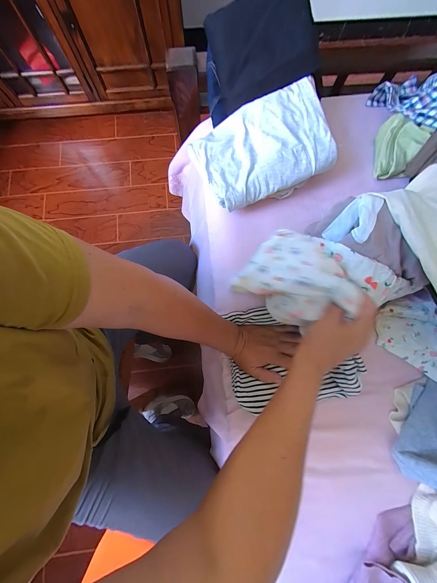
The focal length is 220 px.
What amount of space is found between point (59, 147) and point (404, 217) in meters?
1.671

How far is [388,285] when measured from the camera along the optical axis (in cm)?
32.9

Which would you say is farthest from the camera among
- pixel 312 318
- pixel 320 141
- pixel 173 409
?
pixel 173 409

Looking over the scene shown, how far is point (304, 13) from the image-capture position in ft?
1.169

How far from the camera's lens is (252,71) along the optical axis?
1.381 ft

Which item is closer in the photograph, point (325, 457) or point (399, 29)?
point (325, 457)

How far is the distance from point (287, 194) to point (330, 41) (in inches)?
56.73

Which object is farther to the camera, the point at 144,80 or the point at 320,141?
the point at 144,80

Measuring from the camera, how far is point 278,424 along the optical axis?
0.801ft

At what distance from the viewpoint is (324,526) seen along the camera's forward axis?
14.07 inches

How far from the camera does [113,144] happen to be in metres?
1.262

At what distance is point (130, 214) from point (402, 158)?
1.064 m

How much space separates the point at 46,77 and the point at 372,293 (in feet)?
5.385

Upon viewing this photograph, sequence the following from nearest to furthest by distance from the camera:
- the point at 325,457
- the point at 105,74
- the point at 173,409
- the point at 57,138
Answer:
the point at 325,457 → the point at 173,409 → the point at 105,74 → the point at 57,138

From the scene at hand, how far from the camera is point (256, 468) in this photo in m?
0.222

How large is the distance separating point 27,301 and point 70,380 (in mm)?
111

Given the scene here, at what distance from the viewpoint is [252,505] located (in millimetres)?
200

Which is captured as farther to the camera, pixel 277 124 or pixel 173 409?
pixel 173 409

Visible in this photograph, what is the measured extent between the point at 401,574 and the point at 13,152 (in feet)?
6.739

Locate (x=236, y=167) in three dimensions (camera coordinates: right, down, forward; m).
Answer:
(0.034, -0.236, 0.424)

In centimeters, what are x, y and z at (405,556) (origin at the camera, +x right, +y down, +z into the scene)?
(28.3, 39.9, 33.8)

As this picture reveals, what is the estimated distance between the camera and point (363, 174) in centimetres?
47.5

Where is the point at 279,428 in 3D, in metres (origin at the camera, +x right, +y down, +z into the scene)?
(0.065, 0.147, 0.240)
